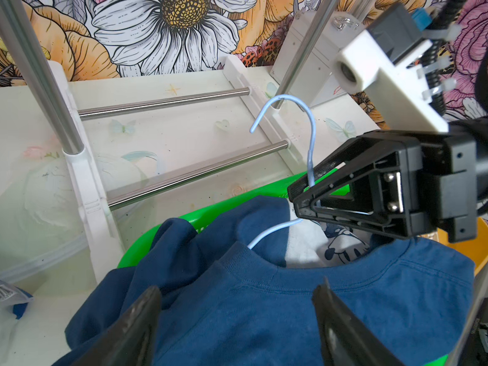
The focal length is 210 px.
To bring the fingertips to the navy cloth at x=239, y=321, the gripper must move 1 millimeter left, 82 millimeters down and 39 millimeters forward.
